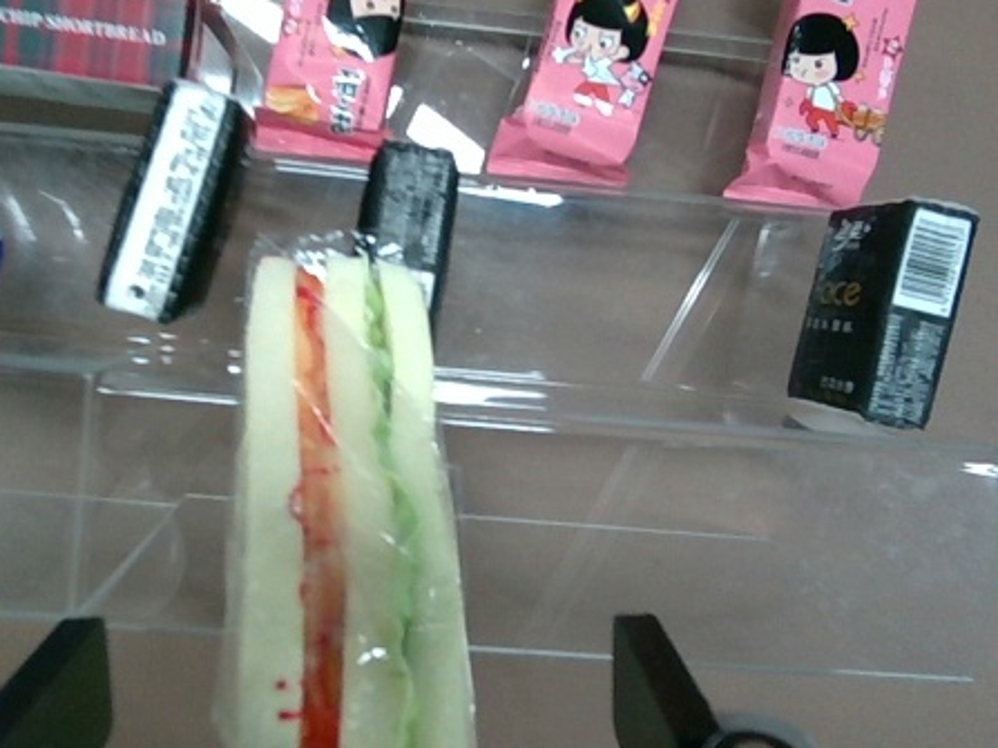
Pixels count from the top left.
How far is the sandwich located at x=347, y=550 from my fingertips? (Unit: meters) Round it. 0.04 meters
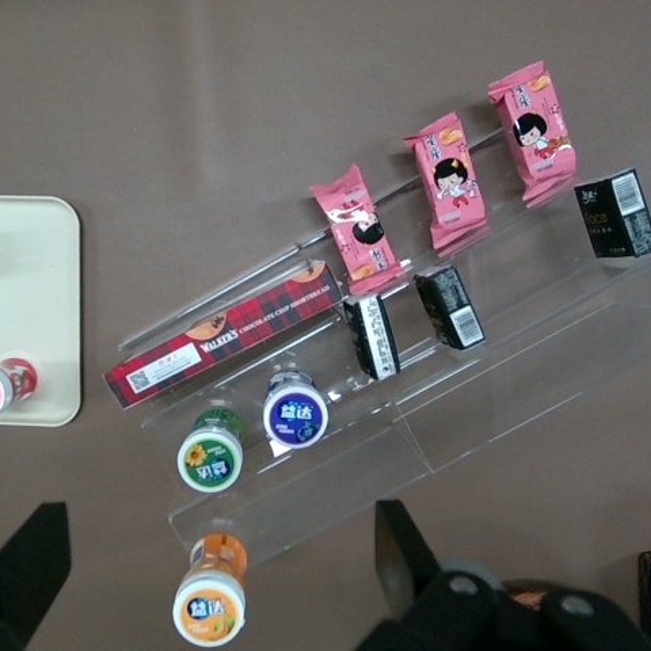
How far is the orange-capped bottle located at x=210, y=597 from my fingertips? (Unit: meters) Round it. 0.28 meters
